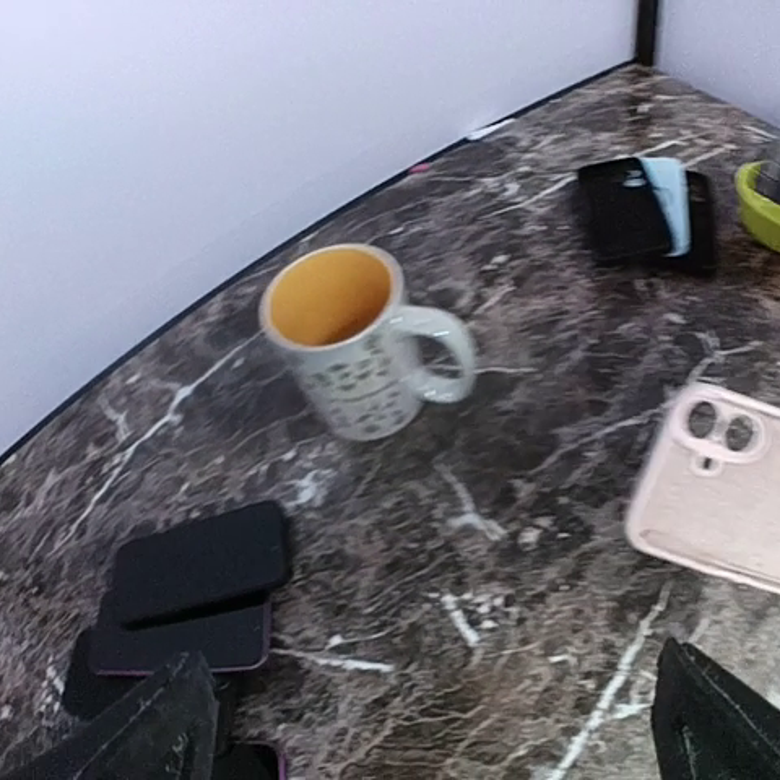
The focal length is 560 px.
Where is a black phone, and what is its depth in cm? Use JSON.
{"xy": [205, 567], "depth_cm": 35.8}
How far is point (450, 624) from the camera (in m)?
0.33
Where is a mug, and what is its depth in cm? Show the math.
Pixel: (335, 316)
Opposite edges: (313, 252), (418, 410)
Span in the image = sqrt((418 - 313)**2 + (410 - 252)**2) = 190 px
Actual span ~ 13.4 cm
Distance from the camera = focal length * actual span / span in the image = 560 * 13.4 / 190 = 39.5 cm
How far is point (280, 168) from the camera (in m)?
0.52
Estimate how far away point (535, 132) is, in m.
0.60
